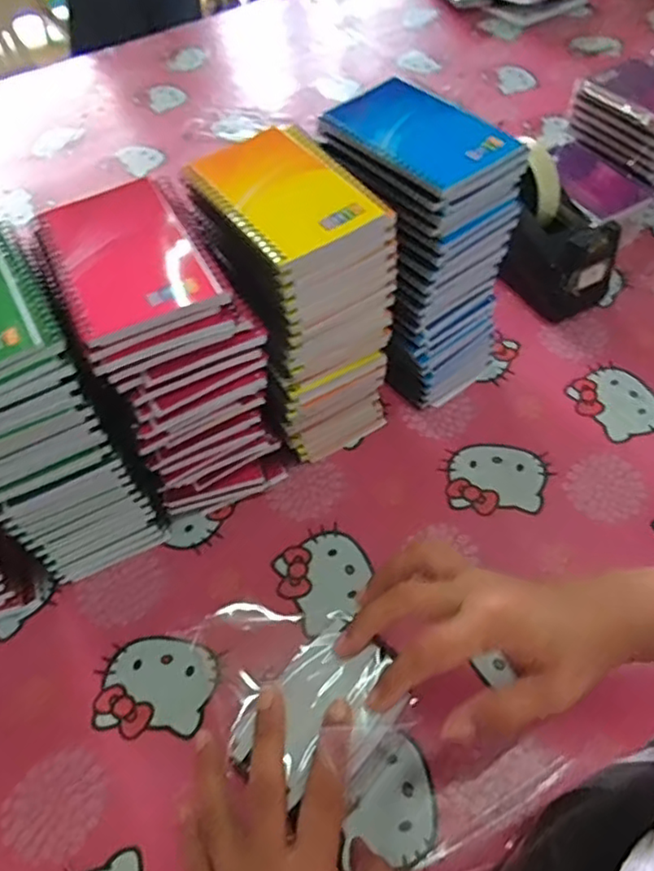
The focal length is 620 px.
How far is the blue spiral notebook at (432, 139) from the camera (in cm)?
44.9
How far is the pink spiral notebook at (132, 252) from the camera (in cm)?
39.2
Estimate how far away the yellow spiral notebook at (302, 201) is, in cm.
41.9
